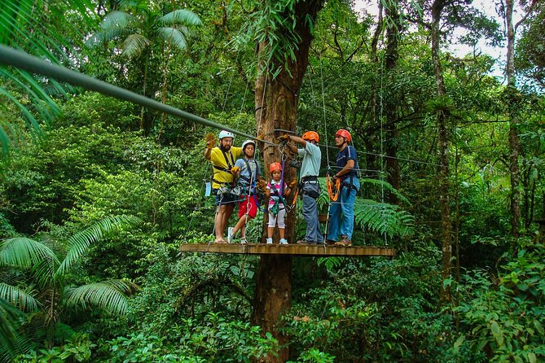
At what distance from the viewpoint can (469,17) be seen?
361 inches

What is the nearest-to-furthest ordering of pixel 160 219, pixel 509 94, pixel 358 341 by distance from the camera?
pixel 358 341 < pixel 509 94 < pixel 160 219

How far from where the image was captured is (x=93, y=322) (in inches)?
293

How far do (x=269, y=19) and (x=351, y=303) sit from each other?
10.7 ft

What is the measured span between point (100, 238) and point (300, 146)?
347 cm

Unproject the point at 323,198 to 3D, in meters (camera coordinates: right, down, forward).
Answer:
(0.72, 0.24, 6.55)

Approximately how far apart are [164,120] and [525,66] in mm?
8929

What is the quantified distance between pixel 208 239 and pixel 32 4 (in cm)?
566

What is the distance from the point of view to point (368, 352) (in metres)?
4.79

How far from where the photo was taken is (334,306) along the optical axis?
482cm

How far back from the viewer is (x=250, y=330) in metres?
4.18

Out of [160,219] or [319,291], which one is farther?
[160,219]

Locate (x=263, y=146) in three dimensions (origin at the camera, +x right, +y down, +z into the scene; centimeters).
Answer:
(-10, -40, 534)

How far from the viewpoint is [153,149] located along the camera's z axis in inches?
392

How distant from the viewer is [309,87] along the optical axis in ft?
28.7

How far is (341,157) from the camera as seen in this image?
16.2 ft

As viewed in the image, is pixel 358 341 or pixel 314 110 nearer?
pixel 358 341

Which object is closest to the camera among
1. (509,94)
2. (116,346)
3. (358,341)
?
(116,346)

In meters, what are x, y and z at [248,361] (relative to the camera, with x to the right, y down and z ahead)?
(-0.21, 1.57, 4.01)

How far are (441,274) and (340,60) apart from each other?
5.33 m

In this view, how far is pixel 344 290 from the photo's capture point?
5629mm

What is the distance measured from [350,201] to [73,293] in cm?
445

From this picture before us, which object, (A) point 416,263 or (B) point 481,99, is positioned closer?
(A) point 416,263
